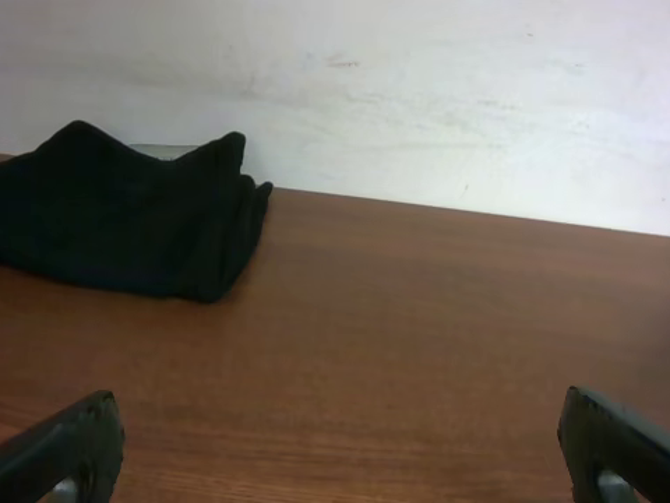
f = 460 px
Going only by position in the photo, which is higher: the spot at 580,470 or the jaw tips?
The jaw tips

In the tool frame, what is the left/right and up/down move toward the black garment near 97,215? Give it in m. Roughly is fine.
Left 0.25 m, then down 0.09 m

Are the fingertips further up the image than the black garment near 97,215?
No

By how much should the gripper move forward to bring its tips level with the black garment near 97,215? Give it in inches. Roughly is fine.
14 in

